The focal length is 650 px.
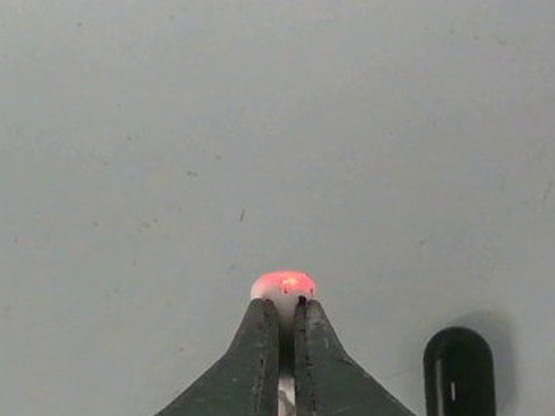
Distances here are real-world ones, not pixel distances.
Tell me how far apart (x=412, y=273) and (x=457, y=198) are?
0.172ft

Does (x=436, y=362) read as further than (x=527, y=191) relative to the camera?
No

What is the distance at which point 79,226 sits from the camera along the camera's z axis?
378 millimetres

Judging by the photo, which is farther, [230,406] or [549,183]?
[549,183]

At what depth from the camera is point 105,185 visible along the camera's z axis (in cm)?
38.1

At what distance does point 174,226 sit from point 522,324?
21.4cm

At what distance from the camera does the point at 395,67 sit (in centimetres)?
39.4

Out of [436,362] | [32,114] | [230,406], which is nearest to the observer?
[230,406]

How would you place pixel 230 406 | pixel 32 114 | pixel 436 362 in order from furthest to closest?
1. pixel 32 114
2. pixel 436 362
3. pixel 230 406

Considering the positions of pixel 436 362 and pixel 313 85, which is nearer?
pixel 436 362

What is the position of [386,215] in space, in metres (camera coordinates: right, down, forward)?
(0.065, 0.005, 0.385)

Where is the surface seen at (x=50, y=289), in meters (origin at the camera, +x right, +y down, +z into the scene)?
(-0.130, 0.047, 0.374)

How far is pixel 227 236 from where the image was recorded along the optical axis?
1.248ft

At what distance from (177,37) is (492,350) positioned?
263mm

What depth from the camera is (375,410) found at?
8.4 cm

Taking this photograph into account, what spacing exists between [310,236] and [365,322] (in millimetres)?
60

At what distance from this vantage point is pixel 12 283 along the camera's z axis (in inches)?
14.71

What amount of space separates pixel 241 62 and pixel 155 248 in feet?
0.397

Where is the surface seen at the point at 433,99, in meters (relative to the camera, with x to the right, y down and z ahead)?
(0.094, -0.065, 0.393)

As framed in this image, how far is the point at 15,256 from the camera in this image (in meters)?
0.375

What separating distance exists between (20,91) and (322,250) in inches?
7.84

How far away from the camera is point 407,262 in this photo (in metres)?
0.383

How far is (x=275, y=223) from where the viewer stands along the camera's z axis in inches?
15.05
